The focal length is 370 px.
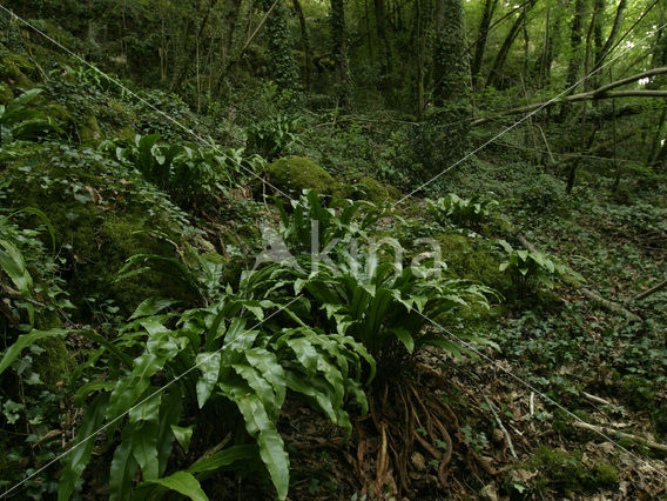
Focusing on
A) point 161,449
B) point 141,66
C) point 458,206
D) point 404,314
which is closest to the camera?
point 161,449

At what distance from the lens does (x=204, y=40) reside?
277 inches

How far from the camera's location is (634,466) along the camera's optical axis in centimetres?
202

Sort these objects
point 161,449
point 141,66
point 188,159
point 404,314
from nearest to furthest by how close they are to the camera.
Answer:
point 161,449
point 404,314
point 188,159
point 141,66

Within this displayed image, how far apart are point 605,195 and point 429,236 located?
193 inches

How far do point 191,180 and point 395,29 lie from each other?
37.3ft

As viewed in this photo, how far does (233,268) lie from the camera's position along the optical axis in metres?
2.81

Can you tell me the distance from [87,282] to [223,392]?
4.54 feet

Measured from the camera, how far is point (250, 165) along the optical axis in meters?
4.60

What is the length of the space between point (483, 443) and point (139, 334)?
1.86m

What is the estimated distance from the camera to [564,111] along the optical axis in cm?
922

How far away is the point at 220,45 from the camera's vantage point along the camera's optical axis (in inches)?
272

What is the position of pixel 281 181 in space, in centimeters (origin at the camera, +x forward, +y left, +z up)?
(483, 67, 88)

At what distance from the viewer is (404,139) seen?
7100 mm

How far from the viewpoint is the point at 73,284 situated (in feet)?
7.45

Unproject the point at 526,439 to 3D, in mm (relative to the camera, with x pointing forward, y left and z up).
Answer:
(2184, -1154, -1124)

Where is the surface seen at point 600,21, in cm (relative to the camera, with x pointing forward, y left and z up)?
(727, -535, 458)

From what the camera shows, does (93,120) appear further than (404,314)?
Yes

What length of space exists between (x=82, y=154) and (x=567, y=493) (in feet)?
12.2

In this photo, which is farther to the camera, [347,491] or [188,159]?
[188,159]

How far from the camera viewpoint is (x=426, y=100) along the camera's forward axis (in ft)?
25.2

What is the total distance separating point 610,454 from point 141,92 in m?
7.11
